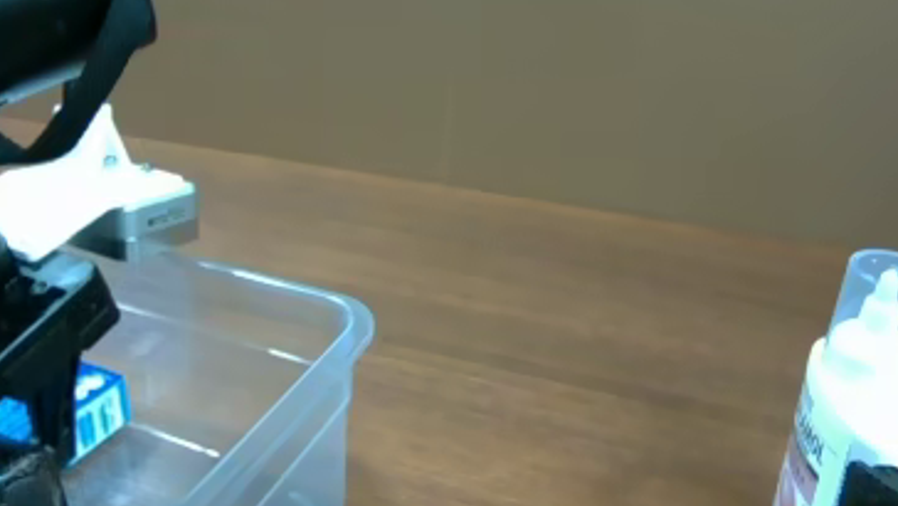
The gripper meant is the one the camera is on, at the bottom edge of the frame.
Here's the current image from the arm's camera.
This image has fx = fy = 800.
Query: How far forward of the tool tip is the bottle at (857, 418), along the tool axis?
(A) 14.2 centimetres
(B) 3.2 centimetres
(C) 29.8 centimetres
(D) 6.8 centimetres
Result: A
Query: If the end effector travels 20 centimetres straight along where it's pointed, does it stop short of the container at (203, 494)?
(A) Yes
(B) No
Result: B
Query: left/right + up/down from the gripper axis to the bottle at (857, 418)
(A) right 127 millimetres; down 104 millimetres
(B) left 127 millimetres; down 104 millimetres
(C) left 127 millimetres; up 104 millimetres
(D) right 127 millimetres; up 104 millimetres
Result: A
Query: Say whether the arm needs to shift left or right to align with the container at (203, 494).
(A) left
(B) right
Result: A
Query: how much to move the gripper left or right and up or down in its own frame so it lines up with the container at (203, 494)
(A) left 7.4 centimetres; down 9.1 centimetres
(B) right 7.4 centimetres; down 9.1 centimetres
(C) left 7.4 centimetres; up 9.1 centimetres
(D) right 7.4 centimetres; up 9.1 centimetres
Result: A
